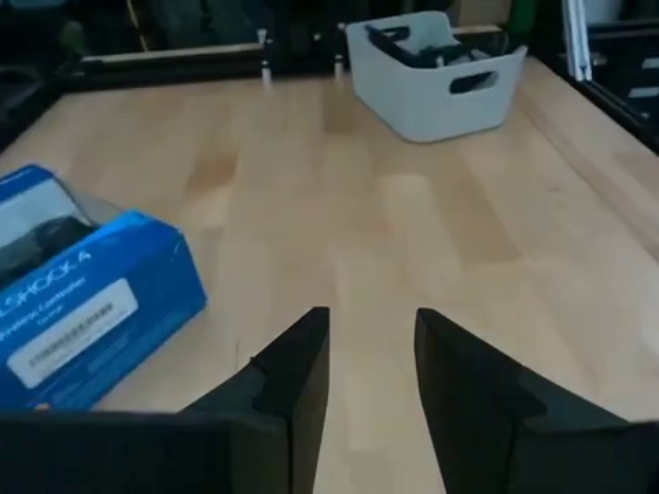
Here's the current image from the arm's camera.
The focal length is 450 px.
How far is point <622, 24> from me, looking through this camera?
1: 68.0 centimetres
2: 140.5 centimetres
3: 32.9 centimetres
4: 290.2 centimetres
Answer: 1
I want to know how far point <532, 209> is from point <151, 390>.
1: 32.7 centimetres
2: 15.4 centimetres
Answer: 1
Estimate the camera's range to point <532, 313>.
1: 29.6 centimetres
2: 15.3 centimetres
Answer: 1
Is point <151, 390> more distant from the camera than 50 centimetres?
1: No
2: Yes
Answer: 1
